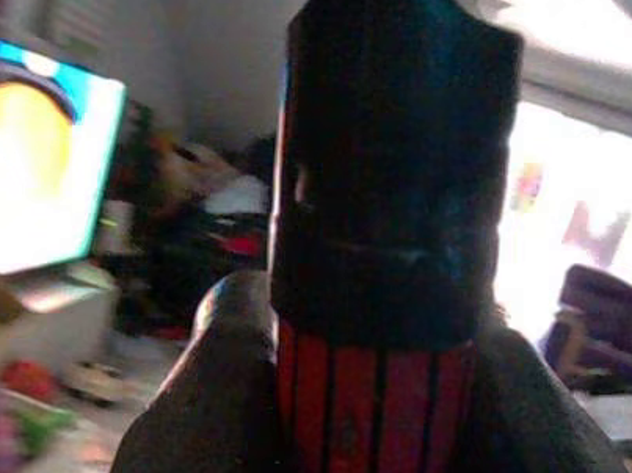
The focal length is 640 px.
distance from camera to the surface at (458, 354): 0.060 m
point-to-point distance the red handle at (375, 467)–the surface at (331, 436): 0.005 m
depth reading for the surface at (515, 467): 0.060 m
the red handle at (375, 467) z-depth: 0.061 m
